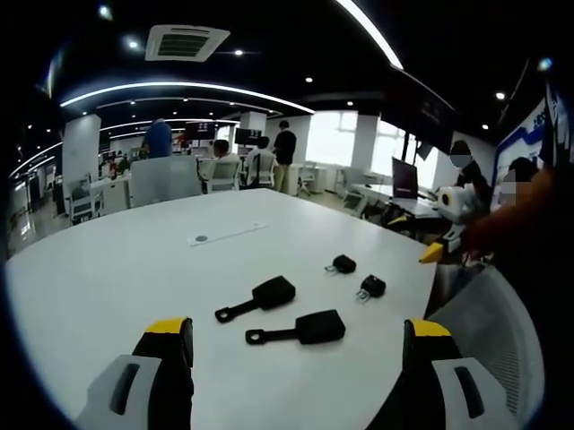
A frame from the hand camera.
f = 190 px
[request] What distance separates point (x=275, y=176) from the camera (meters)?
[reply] 3.548 meters
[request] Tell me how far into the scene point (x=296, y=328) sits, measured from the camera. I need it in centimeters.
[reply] 27.3 centimeters
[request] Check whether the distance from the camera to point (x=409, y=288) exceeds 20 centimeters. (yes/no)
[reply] Yes
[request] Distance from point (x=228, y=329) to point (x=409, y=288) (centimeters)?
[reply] 42.3 centimeters
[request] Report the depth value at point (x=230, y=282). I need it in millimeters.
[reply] 375 millimeters
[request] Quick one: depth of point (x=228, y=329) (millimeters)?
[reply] 265 millimeters
